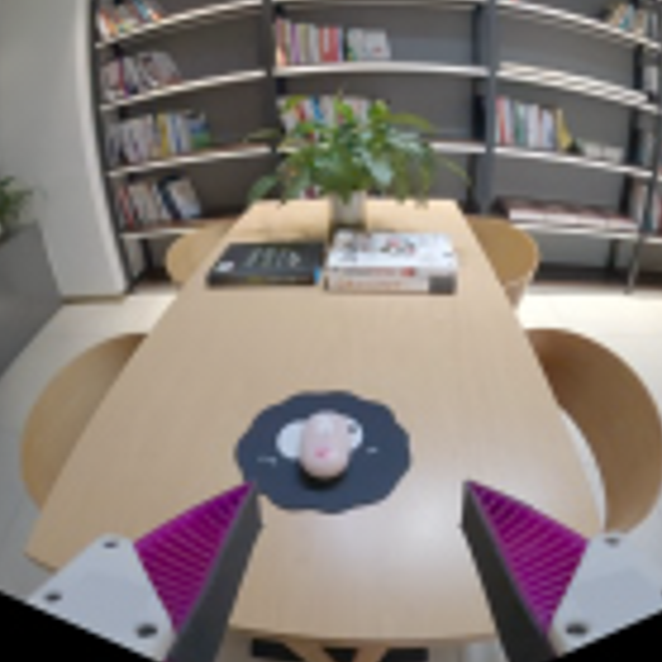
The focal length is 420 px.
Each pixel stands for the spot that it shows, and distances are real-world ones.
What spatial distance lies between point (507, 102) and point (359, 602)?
231.3 cm

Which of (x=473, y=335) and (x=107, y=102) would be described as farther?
(x=107, y=102)

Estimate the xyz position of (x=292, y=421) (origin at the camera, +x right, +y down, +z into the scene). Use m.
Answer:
(-0.052, 0.122, 0.556)

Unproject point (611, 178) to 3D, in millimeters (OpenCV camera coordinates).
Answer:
(1850, -1016, 2161)

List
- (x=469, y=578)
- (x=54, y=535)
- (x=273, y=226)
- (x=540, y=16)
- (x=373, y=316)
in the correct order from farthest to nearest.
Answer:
(x=540, y=16) → (x=273, y=226) → (x=373, y=316) → (x=54, y=535) → (x=469, y=578)

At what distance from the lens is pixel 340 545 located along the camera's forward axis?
0.403 m

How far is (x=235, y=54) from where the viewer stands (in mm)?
1991

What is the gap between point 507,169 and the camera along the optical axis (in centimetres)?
225.3

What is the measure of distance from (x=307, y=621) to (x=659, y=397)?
1.950 m

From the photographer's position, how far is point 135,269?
2723mm

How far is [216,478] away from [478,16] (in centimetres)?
242.7

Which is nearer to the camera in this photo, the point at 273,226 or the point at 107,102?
the point at 273,226

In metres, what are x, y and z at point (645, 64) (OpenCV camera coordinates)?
(1.958, -1.699, 1.597)

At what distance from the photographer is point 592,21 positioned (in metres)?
1.366

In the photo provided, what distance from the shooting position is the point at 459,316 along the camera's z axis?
2.486 ft

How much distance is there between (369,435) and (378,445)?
20 mm

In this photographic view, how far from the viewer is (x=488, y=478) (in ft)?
1.503

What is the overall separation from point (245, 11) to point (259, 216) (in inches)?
60.12

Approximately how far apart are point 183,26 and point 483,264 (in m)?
2.261

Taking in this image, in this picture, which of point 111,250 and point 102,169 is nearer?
point 102,169

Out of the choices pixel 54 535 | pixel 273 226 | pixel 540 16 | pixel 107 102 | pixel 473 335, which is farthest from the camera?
pixel 107 102

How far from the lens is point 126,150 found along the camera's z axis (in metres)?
2.165

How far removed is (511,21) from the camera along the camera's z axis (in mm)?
1693
